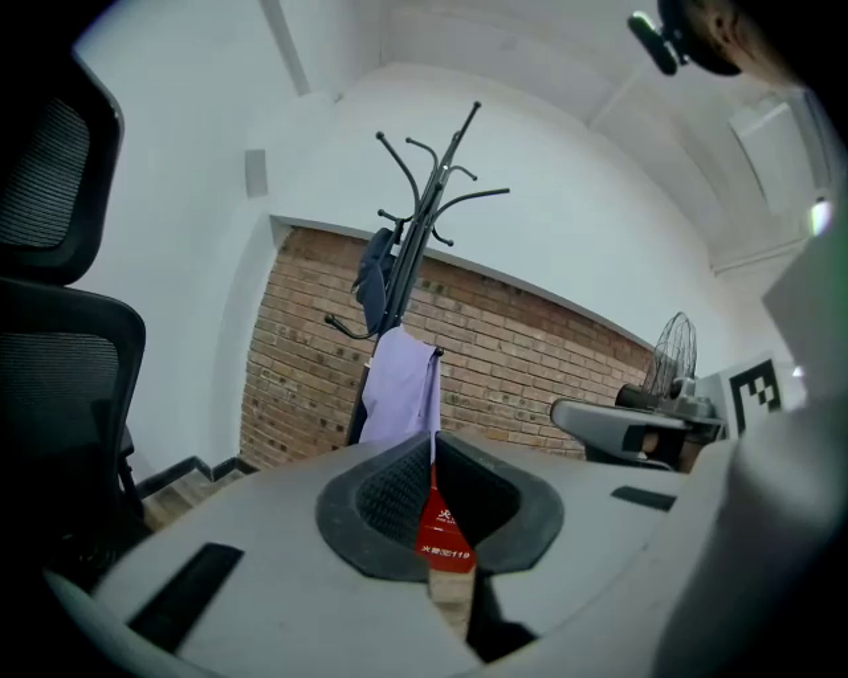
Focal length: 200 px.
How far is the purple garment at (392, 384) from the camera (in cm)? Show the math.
Physical size ≈ 15.3 cm
Endpoints: (366, 384), (439, 384)
Size in the image = 439 - 366 = 73 px
Depth = focal length * physical size / size in the image = 200 * 15.3 / 73 = 41.9 cm
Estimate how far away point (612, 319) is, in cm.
79.5
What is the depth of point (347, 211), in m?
0.73
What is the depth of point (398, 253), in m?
0.47
